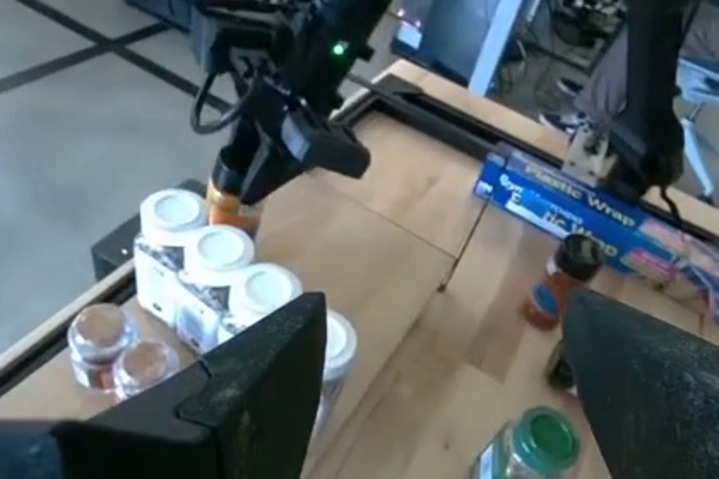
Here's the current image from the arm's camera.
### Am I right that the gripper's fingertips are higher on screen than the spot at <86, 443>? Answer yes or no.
Yes.

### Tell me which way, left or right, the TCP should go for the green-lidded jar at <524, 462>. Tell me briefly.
The answer is right.

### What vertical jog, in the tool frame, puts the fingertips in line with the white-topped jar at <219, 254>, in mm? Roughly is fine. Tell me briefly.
It's 91 millimeters down.

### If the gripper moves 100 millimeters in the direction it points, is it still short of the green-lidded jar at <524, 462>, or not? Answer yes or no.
yes

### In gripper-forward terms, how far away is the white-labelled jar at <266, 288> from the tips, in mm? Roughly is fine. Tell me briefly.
Roughly 217 millimeters ahead of the tips.

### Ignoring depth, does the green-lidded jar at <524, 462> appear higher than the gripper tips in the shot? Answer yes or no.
No.

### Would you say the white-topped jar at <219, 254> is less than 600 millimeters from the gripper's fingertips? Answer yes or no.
yes

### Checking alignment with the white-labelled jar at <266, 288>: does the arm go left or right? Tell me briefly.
Going by the photo, left.

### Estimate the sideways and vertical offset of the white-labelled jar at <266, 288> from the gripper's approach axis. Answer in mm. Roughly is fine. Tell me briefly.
Move the gripper 88 millimeters left and 107 millimeters down.

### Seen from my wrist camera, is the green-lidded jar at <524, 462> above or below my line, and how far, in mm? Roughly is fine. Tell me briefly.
About 227 millimeters down.

